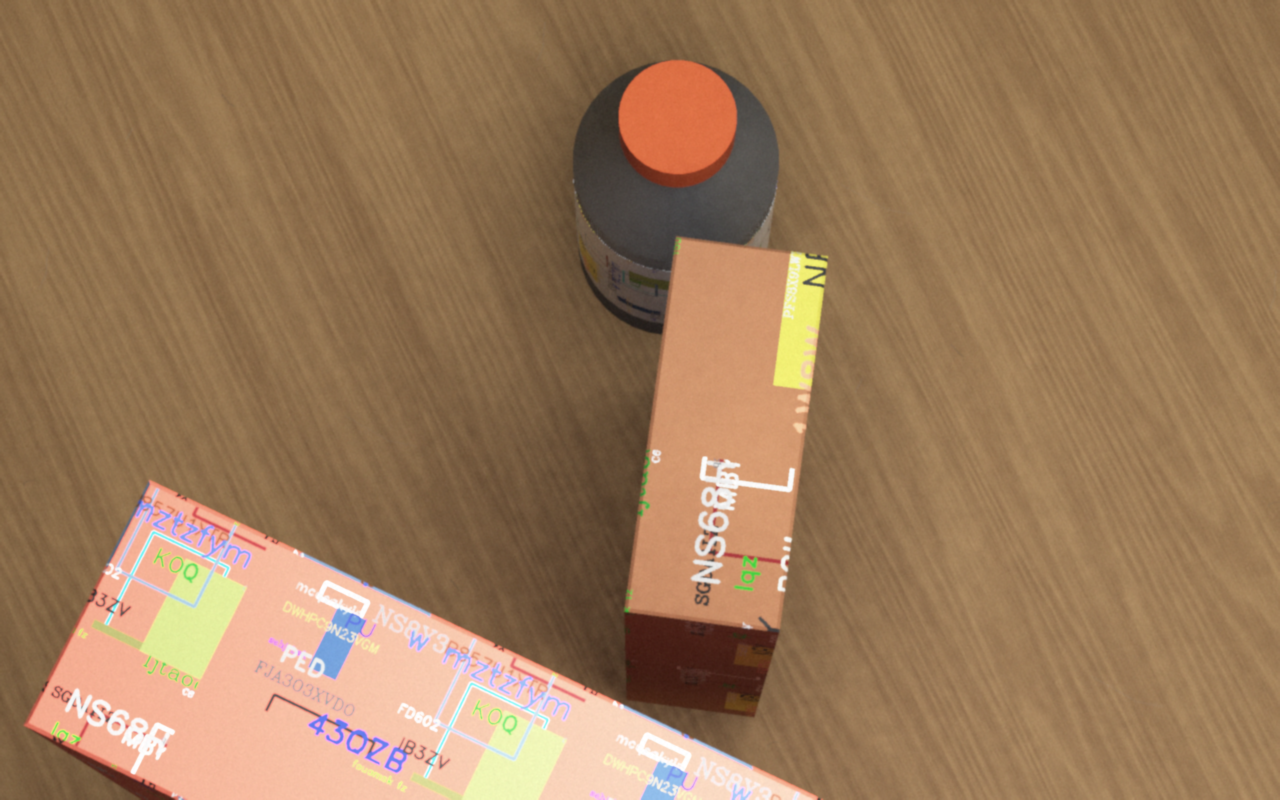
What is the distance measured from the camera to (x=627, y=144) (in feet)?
2.859

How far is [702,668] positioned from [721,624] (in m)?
0.084

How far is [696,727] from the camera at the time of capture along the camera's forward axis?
0.972m

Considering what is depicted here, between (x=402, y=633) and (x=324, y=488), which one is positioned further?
(x=324, y=488)

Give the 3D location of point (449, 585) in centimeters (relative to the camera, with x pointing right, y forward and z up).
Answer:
(-5.4, 98.0, -5.3)

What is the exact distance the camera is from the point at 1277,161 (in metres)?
1.005

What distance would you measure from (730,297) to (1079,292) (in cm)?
21.1

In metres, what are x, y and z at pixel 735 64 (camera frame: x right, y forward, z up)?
(0.028, 1.011, 0.099)

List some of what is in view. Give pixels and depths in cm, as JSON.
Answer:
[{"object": "box", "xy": [721, 475], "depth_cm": 80.7}]

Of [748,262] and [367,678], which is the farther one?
[748,262]

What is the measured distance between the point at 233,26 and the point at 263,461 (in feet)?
0.429

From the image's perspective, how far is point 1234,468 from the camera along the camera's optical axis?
3.238 feet

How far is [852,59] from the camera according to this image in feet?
3.319

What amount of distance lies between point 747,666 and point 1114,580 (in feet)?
0.518

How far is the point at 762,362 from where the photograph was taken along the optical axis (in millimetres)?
812

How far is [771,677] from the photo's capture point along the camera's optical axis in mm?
975

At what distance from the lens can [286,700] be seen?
2.148ft

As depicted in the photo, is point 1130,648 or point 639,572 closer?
point 639,572
